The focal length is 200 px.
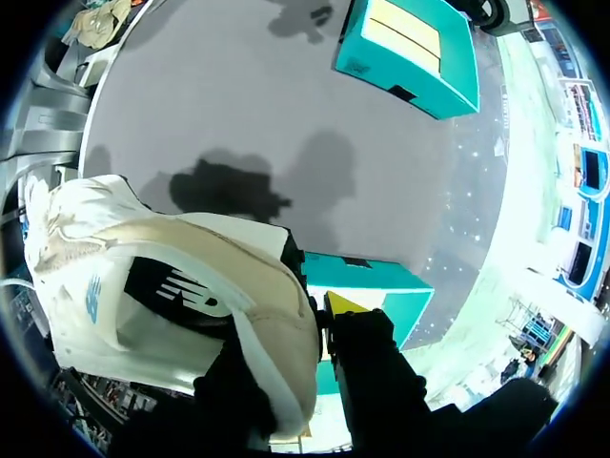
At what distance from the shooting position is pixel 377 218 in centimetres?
43.3

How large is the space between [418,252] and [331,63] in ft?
1.662

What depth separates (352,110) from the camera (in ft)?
1.206

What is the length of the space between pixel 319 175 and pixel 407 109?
272 mm

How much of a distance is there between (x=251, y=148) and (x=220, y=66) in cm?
20.3

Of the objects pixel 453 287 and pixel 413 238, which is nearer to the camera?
pixel 413 238

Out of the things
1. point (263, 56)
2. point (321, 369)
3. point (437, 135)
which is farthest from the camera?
point (321, 369)

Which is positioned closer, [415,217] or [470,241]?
[415,217]

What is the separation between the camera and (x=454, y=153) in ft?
1.420

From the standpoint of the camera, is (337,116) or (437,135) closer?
(337,116)

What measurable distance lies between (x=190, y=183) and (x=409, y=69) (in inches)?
18.30

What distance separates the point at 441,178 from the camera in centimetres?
44.2

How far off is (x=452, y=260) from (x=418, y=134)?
1.322 ft

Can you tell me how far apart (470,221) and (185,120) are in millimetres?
811

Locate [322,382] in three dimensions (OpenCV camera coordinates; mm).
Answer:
(36, 450, 428)

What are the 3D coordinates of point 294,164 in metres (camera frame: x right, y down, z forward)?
(-0.028, -0.106, 0.377)

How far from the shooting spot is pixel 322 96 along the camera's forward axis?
35.1cm

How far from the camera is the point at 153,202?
0.337 meters

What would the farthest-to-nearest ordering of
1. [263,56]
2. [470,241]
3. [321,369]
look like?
[470,241] > [321,369] > [263,56]

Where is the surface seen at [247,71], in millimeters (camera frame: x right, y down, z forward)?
(-125, -298, 311)

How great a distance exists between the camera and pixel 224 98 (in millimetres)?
319

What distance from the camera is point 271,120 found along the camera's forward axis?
0.348 metres

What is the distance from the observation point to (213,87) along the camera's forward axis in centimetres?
30.8
